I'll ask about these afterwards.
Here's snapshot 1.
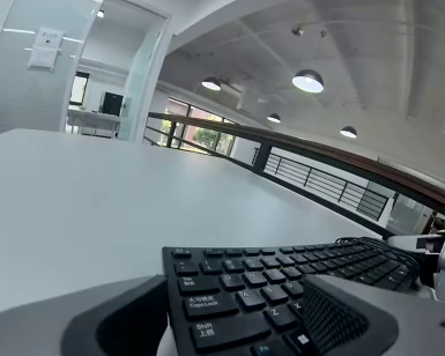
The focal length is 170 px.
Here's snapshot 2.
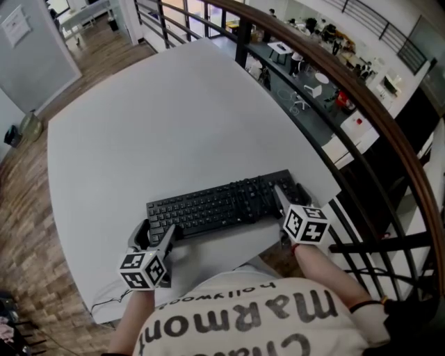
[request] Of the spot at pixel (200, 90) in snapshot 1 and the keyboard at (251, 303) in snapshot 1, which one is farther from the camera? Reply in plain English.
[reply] It's the spot at pixel (200, 90) in snapshot 1.
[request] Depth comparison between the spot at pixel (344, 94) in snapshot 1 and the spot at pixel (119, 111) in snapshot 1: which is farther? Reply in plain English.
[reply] The spot at pixel (344, 94) in snapshot 1, it's more distant.
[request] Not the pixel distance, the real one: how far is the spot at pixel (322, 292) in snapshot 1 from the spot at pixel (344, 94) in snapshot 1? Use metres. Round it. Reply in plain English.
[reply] roughly 5.8 m
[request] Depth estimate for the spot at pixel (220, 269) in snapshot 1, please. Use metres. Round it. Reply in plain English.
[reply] Maybe 0.1 m.
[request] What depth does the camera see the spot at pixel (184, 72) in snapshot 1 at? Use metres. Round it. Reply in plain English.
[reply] Roughly 4.8 m from the viewpoint.
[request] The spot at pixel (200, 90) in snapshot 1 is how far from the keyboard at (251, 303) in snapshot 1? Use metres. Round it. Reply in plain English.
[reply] It comes to 6.0 m.
